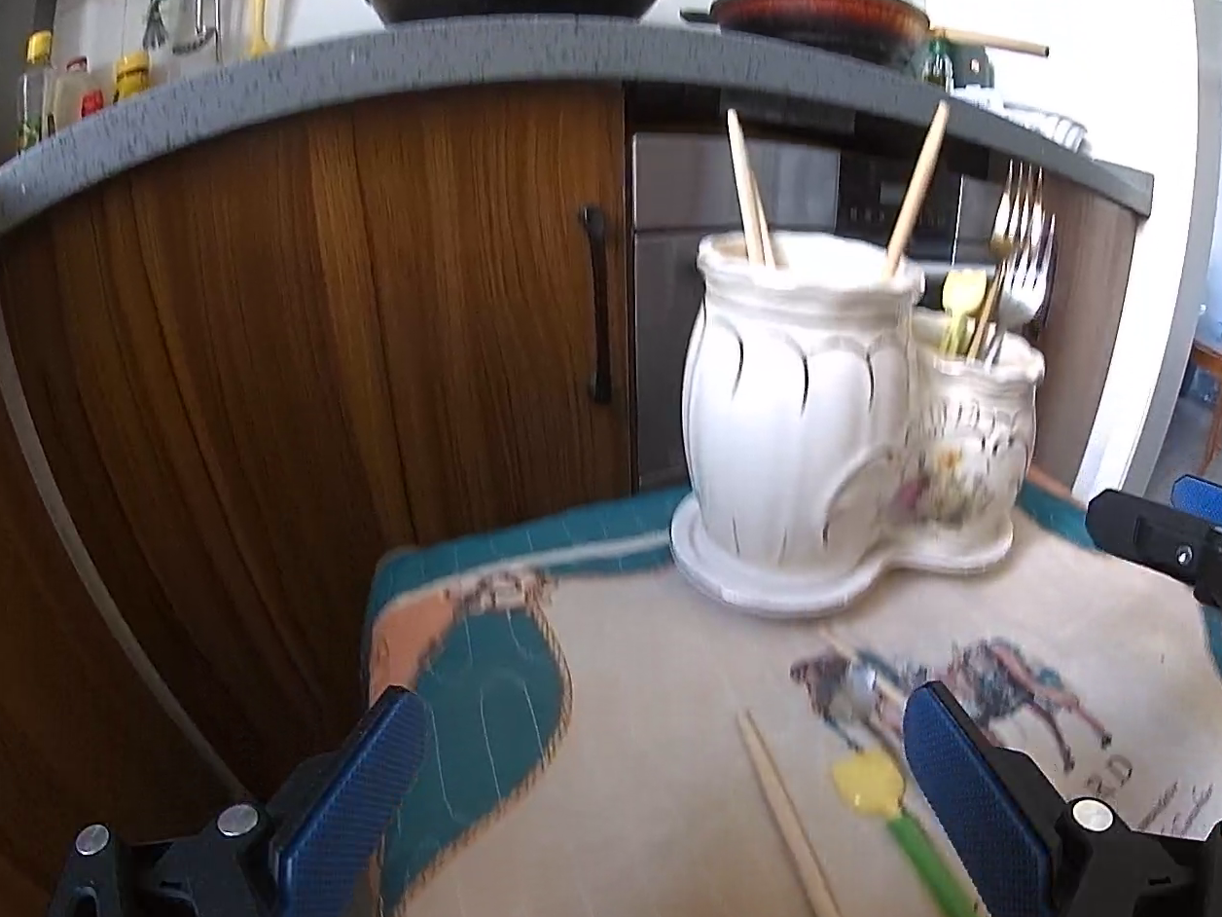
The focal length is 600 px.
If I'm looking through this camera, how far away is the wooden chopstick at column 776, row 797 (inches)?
7.5 in from the camera.
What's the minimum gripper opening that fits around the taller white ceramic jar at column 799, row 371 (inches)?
Something like 3.3 in.
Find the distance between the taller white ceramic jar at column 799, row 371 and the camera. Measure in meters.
Estimated at 0.189 m.
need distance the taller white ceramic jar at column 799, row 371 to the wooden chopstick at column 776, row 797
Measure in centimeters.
Approximately 14.6 cm.
